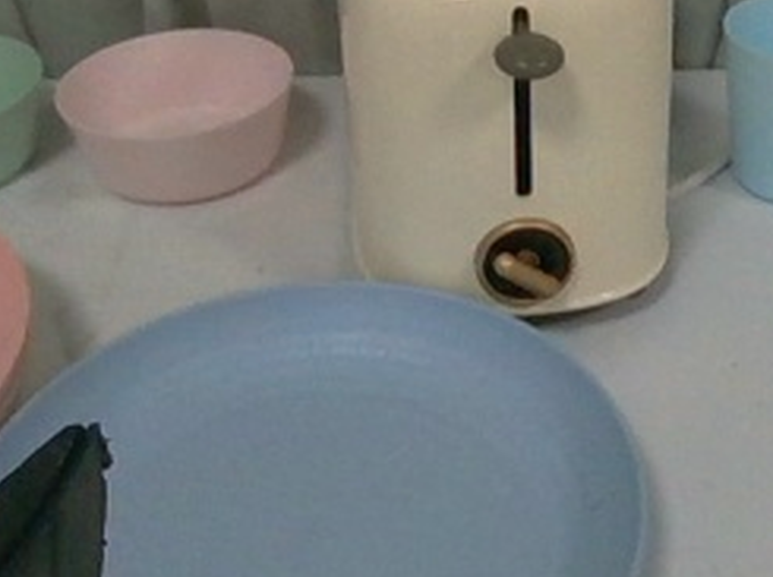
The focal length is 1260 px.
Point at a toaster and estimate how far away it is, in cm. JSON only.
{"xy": [509, 48], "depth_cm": 44.1}
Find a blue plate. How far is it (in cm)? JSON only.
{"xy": [377, 499], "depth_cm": 43.7}
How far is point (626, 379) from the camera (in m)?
0.497
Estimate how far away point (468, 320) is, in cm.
48.9
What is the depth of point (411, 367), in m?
0.491
